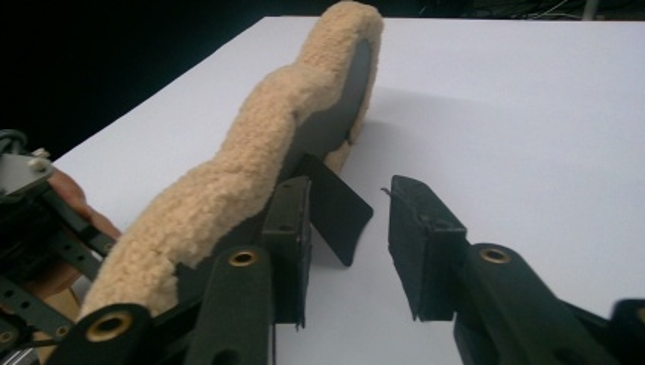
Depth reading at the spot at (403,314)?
203 mm
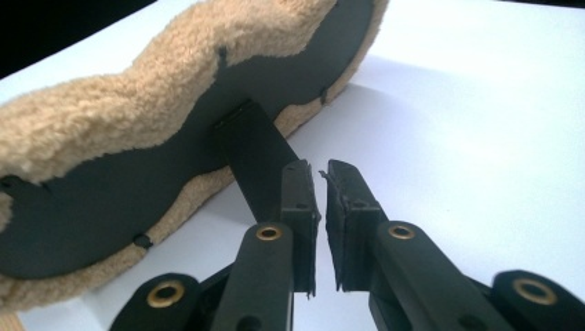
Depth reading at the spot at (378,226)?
74 mm
